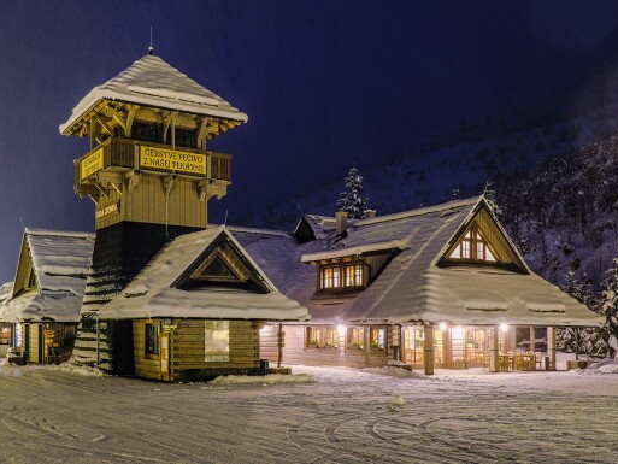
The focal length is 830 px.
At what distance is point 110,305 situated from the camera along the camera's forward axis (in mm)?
30406

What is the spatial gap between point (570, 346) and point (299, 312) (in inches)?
862

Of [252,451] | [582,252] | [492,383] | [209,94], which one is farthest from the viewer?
[582,252]

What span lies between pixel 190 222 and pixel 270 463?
73.5 feet

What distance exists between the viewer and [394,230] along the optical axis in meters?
39.8

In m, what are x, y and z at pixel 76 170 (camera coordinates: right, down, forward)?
(-9.94, -2.63, 35.41)

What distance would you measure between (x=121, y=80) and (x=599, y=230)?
1630 inches

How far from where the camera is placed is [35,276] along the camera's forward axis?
39.0 m

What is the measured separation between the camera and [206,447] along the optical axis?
13482 mm

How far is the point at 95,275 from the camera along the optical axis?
3428 centimetres

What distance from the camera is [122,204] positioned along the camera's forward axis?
32096 millimetres

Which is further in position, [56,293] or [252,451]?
[56,293]

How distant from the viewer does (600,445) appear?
14.2m

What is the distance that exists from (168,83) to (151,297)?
32.9 feet

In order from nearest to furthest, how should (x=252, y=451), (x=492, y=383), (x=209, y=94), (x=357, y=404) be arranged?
(x=252, y=451), (x=357, y=404), (x=492, y=383), (x=209, y=94)

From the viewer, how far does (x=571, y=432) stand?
1572 cm

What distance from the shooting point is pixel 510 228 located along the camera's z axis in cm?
7121

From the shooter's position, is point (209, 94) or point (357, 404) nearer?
point (357, 404)

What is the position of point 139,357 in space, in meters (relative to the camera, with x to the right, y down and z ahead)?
(-6.25, 4.61, 30.51)

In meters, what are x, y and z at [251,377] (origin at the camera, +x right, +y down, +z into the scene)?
(-1.95, 4.92, 28.07)

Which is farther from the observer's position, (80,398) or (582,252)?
(582,252)

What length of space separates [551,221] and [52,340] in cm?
4449

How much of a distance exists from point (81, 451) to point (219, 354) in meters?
15.8
